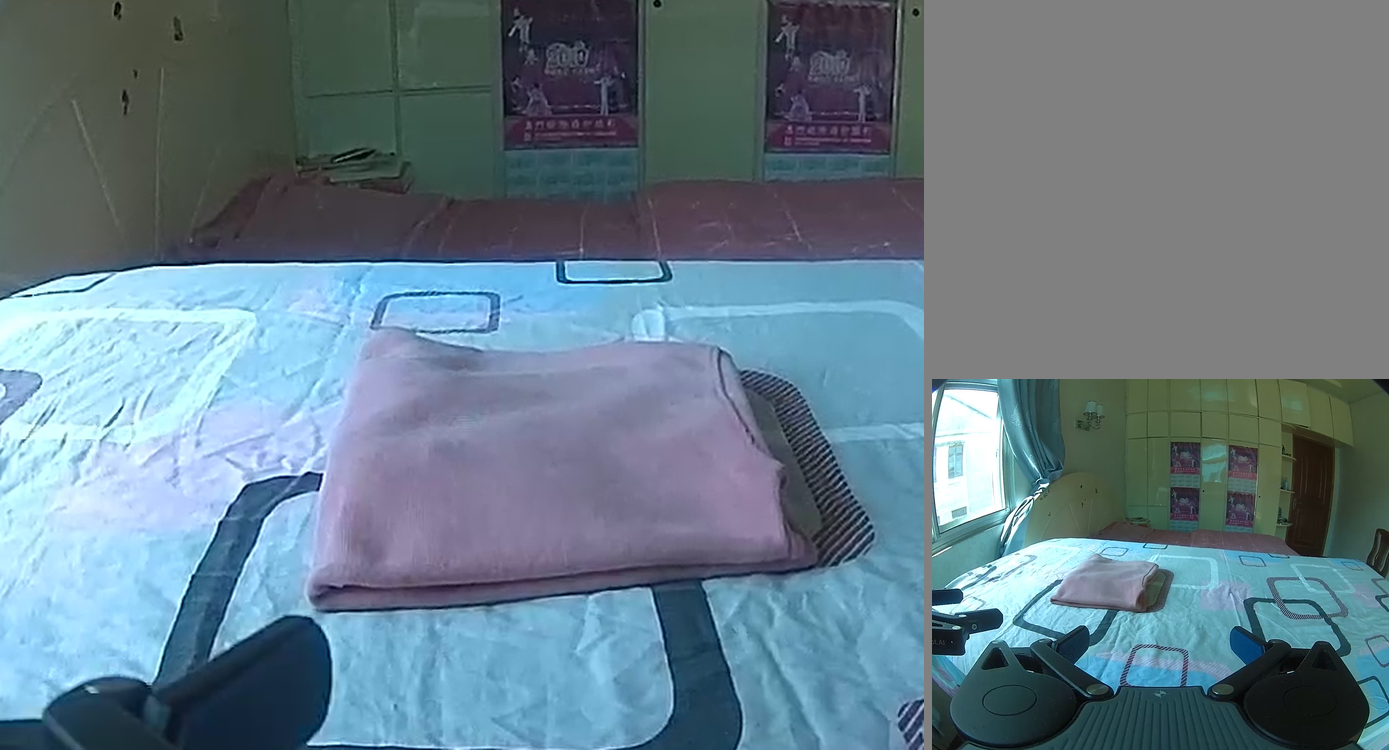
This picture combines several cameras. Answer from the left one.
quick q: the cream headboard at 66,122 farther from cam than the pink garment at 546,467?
yes
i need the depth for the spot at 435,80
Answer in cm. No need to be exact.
Somewhere near 282 cm.
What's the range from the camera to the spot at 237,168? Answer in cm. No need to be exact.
232 cm.
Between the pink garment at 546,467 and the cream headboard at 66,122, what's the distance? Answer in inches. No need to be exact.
It comes to 50 in.
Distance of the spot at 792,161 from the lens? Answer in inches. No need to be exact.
Somewhere near 109 in.
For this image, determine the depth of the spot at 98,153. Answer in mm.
Roughly 1605 mm from the viewpoint.
